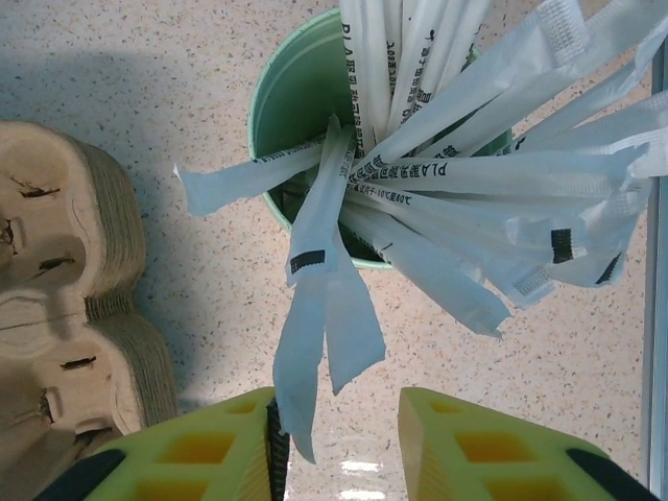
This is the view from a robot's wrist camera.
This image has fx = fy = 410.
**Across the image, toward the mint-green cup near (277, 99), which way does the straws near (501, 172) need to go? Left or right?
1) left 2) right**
1

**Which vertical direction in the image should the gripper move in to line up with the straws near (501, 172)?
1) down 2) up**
2

